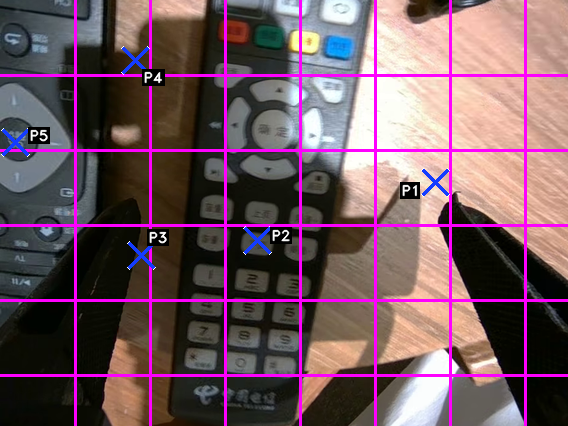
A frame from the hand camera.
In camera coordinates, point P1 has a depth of 5.9 inches.
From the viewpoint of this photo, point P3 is 5.8 inches away.
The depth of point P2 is 5.1 inches.
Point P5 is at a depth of 4.4 inches.
